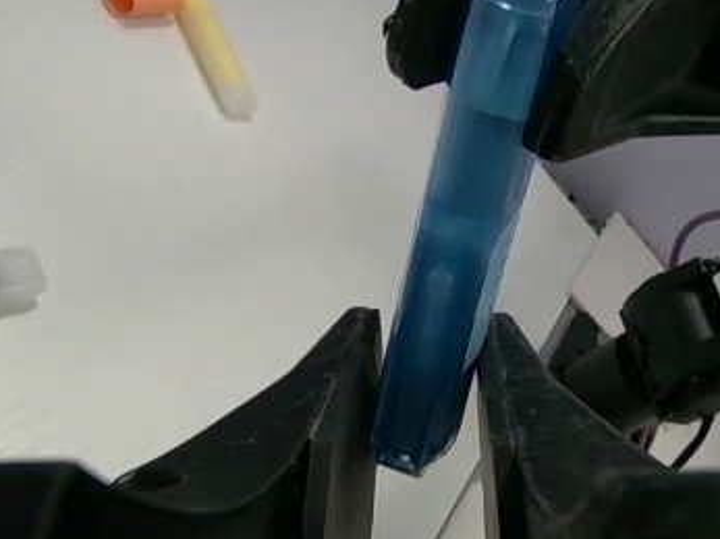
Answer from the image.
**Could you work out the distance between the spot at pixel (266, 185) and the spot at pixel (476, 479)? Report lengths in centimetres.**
Somewhere around 42.9 centimetres.

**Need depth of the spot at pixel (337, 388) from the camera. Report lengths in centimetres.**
Around 10.5 centimetres.

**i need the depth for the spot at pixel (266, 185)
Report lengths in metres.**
The depth is 0.492 metres.

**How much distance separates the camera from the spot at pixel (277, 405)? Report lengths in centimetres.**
It's about 9.9 centimetres away.

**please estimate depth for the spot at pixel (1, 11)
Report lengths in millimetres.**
The camera is 431 millimetres from the spot at pixel (1, 11).

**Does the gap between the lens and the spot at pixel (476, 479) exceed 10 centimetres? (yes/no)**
no

